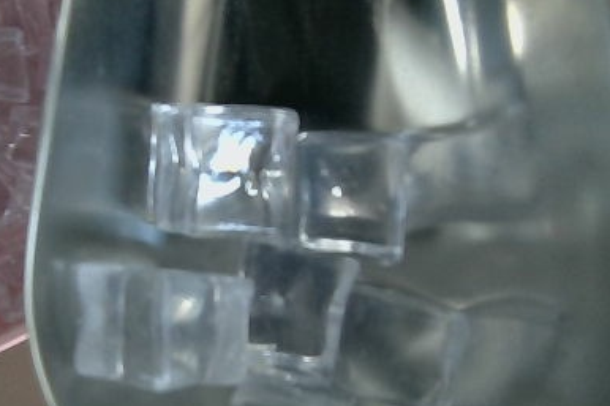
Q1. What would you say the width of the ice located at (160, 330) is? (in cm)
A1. 3.0

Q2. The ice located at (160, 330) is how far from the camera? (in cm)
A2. 13.2

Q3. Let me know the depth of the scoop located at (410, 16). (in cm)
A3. 13.8

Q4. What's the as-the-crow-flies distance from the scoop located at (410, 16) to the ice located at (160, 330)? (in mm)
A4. 75

